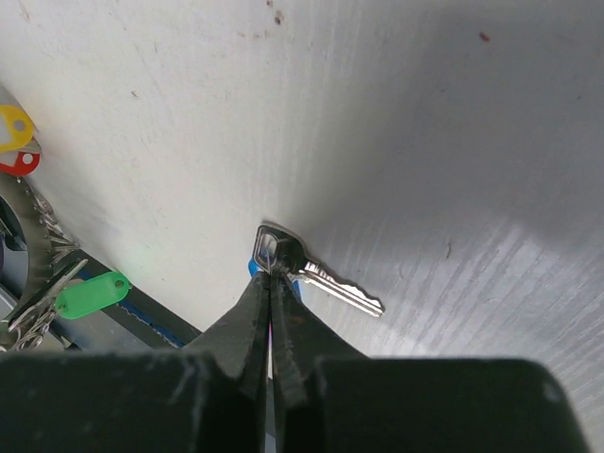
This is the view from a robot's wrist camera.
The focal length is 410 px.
1. Is the surface at column 58, row 243 further back in the scene than the surface at column 468, row 182? Write 1 for yes and 0 for no.
1
2. Is the surface at column 274, row 96 further back in the scene than the surface at column 60, row 91? Write 1 for yes and 0 for no.
0
3. Is the surface at column 200, row 103 further back in the scene than the surface at column 146, row 177? Write 1 for yes and 0 for no.
0
4. Guess how far the surface at column 387, row 130 is from the lens. Reply in plain English.
9.4 cm or so.
